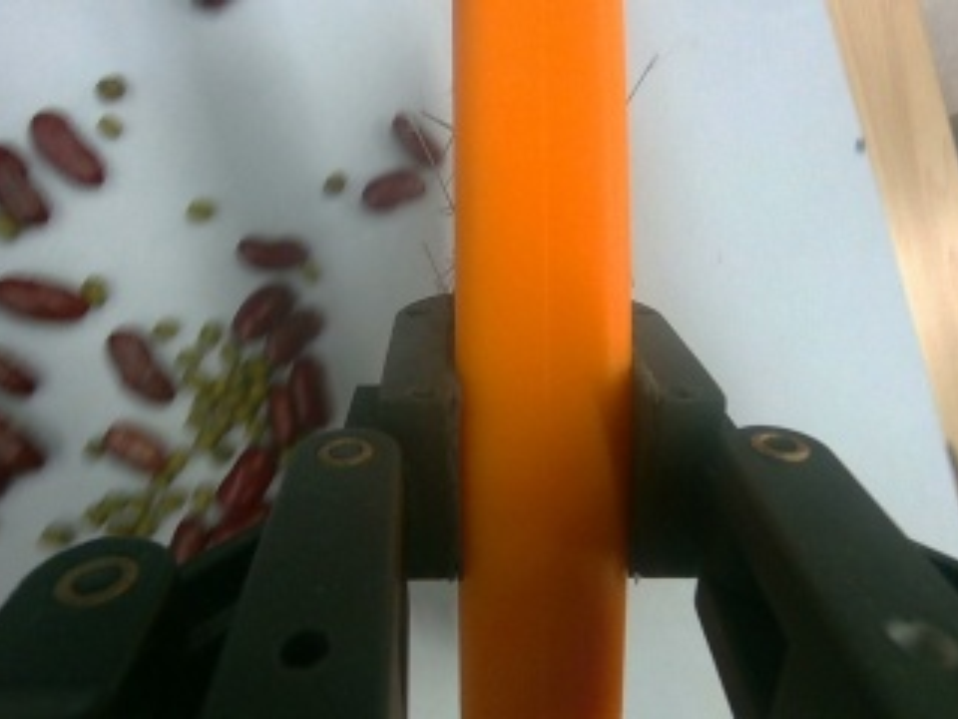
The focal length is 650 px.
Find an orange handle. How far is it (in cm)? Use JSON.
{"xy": [540, 52], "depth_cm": 6.6}
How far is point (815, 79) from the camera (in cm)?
23.7
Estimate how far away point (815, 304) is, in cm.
22.8
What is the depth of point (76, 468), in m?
0.129
